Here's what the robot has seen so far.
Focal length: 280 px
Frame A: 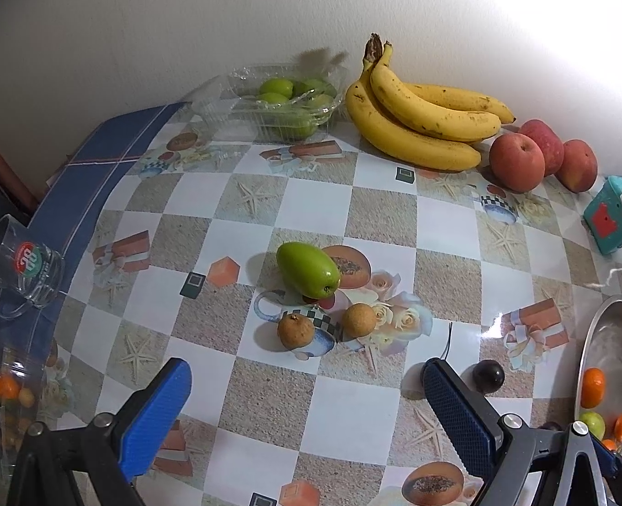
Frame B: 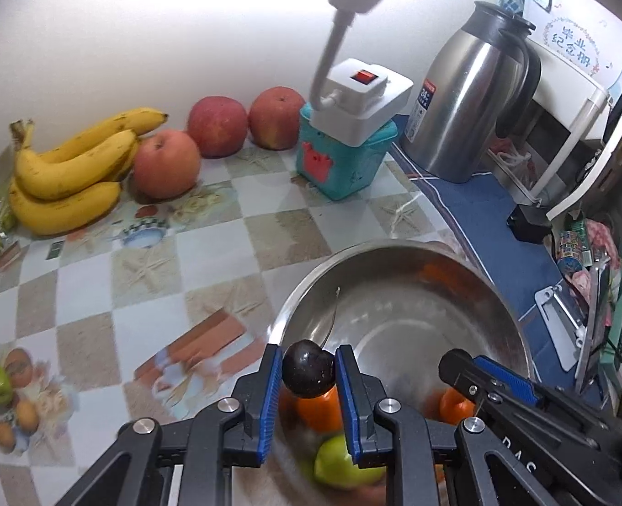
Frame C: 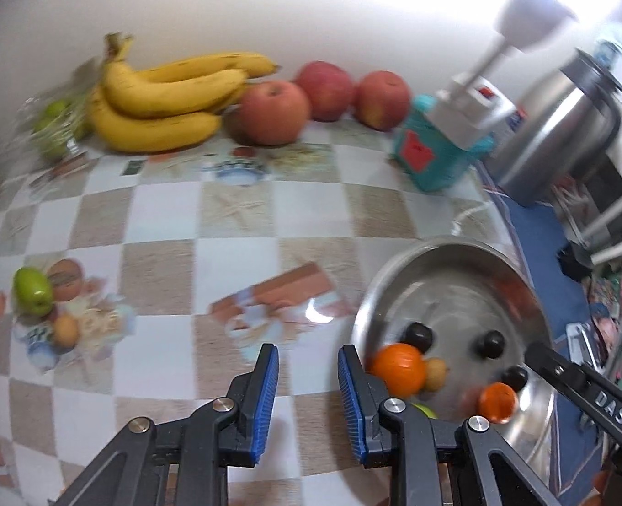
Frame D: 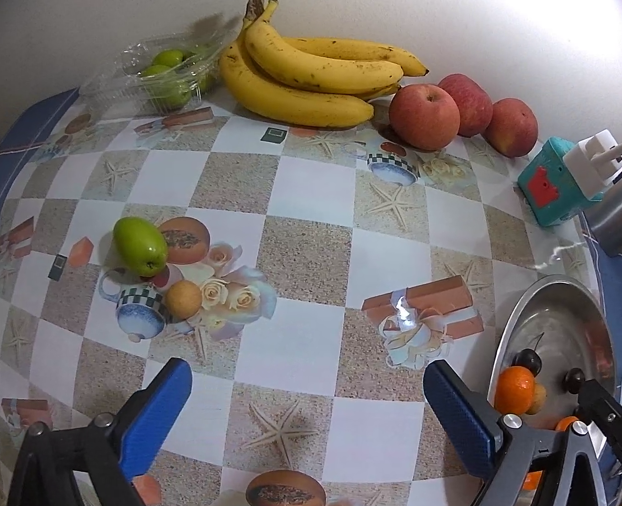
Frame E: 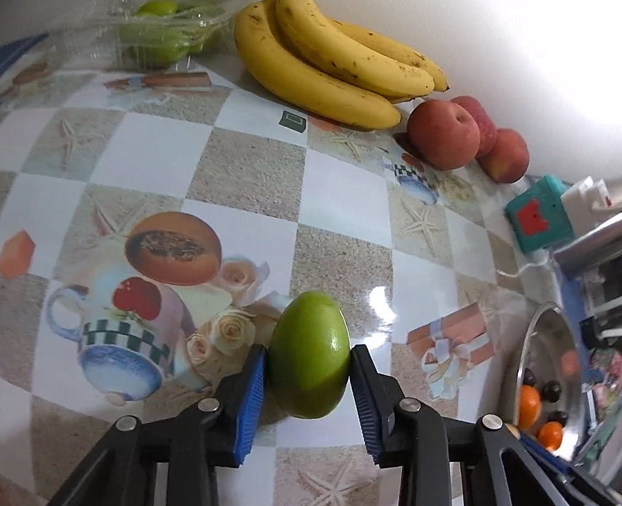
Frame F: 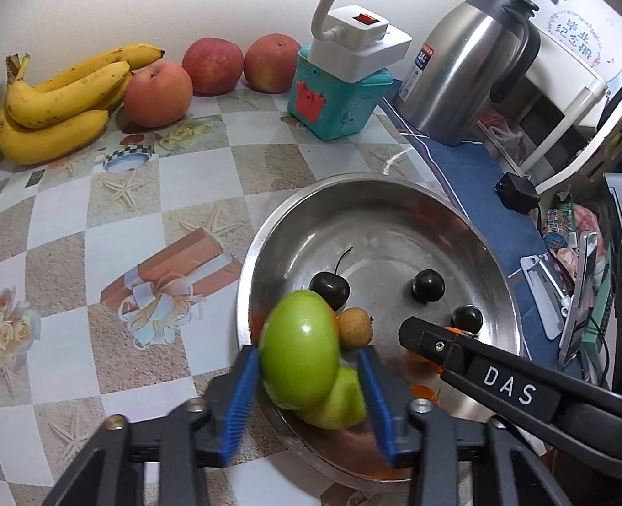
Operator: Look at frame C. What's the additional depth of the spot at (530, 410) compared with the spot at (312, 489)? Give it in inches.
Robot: 1.5 inches
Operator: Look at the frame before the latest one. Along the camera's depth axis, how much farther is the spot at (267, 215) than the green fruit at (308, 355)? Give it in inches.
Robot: 2.4 inches
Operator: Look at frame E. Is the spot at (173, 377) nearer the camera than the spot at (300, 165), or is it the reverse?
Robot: The spot at (173, 377)
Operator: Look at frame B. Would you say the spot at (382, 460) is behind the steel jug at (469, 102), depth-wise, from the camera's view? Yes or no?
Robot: No
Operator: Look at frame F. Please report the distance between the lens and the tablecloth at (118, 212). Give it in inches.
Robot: 7.1 inches
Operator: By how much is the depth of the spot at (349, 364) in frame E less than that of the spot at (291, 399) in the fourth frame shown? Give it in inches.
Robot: 2.2 inches
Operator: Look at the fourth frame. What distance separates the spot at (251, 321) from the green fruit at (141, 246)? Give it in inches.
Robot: 3.6 inches
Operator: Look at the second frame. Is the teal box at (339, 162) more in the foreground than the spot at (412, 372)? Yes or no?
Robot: No
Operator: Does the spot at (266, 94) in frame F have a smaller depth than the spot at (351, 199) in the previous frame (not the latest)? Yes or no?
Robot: No
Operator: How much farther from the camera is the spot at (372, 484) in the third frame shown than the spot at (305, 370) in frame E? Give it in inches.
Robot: 2.1 inches
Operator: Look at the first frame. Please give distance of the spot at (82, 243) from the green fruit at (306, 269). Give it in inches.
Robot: 12.3 inches
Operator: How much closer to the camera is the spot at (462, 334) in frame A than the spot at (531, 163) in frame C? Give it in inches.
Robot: 3.6 inches
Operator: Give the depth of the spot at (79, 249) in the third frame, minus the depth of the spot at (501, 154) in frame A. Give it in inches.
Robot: -2.6 inches
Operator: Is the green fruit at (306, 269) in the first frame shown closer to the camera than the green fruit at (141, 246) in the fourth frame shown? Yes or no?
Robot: No
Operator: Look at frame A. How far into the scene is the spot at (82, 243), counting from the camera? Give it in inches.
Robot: 11.2 inches
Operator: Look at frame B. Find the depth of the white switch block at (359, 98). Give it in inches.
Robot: 7.0 inches
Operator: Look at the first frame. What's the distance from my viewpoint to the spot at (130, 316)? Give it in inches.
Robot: 9.1 inches
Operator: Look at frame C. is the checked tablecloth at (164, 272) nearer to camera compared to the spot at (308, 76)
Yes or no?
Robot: Yes
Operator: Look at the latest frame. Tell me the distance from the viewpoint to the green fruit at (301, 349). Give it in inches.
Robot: 4.2 inches
